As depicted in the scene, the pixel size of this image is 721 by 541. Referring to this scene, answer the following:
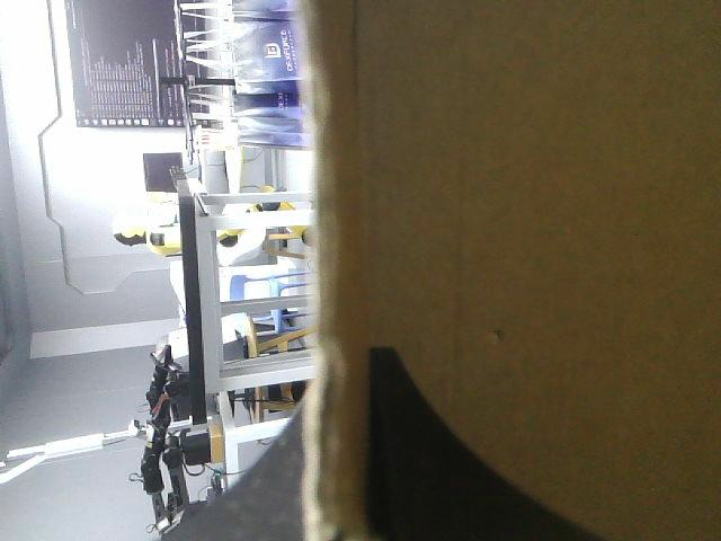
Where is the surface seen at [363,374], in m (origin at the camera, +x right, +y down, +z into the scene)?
(0.001, 0.024, 0.102)

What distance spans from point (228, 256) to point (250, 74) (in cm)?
177.3

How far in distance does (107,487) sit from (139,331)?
1777 mm

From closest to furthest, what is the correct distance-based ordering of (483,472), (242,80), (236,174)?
(483,472) < (242,80) < (236,174)

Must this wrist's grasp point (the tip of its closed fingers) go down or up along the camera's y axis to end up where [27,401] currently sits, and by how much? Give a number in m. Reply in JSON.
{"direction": "down", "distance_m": 1.278}

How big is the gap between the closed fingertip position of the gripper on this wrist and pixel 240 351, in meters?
3.685

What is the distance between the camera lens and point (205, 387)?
1.904m

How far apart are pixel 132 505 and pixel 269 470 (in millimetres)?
4212

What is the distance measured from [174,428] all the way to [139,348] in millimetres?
3587

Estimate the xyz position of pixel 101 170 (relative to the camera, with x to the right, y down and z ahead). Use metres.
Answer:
(-2.210, -0.631, 4.886)

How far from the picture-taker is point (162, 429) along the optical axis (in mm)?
1982

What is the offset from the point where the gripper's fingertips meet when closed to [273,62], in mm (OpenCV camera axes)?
(-329, -747, 2094)

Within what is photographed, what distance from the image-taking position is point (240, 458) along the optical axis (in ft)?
6.753

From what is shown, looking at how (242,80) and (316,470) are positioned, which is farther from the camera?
(242,80)

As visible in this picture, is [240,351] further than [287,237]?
No

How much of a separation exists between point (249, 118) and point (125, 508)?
279.8cm

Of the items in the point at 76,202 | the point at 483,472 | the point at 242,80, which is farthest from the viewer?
the point at 76,202

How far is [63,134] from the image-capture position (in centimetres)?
475.4

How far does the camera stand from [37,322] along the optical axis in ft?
17.020

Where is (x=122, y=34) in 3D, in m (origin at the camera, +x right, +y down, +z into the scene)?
(-1.886, -1.688, 4.542)

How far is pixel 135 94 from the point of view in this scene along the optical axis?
4672 mm

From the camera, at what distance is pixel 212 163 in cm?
380.3

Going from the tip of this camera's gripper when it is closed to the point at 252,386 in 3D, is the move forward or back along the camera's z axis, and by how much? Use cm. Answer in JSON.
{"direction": "forward", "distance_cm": 187.7}

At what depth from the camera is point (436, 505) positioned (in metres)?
0.064

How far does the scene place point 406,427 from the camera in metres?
0.084

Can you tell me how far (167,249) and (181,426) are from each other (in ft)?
4.344

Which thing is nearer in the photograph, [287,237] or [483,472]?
[483,472]
